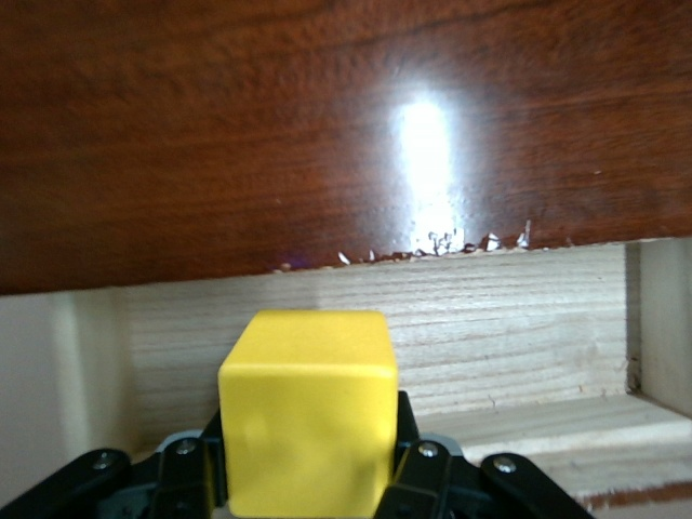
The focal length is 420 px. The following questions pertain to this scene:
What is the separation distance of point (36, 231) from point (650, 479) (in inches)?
11.31

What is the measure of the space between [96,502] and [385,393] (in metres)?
0.074

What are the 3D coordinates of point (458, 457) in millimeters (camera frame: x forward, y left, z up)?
(119, -31, -56)

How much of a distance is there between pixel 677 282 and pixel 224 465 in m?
0.256

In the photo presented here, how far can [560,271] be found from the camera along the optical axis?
253 millimetres

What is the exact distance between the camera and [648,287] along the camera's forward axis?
9.99 inches

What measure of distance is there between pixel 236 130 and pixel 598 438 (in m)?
0.236

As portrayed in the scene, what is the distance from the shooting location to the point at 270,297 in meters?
0.238

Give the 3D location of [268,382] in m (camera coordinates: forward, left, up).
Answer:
(0.112, 0.022, -0.033)

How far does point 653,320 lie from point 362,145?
21.8 centimetres

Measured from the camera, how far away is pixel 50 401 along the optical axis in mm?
183

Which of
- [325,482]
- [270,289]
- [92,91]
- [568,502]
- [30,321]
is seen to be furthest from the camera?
[270,289]

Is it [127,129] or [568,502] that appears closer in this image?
[568,502]

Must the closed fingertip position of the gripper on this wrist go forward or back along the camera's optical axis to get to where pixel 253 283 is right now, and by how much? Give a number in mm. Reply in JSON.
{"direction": "forward", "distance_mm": 73}

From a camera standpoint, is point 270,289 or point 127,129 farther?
point 270,289

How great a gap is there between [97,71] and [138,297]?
0.125 meters

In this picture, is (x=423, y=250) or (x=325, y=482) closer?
(x=325, y=482)

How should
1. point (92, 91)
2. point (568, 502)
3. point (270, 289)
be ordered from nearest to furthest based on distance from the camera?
1. point (568, 502)
2. point (92, 91)
3. point (270, 289)

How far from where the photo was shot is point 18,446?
18.1 centimetres

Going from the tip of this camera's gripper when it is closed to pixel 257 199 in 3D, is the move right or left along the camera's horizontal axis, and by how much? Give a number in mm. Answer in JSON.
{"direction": "left", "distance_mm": 22}

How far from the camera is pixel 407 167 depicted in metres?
0.156

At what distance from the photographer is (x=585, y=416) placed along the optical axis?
0.779 feet

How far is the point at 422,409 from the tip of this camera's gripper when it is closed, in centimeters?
10.3

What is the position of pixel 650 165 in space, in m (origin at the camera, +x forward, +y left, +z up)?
(0.164, -0.120, 0.038)

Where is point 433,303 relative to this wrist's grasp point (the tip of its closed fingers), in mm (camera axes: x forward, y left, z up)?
(82, -60, 35)

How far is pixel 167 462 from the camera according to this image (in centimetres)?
11.0

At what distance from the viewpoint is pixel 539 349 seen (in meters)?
0.253
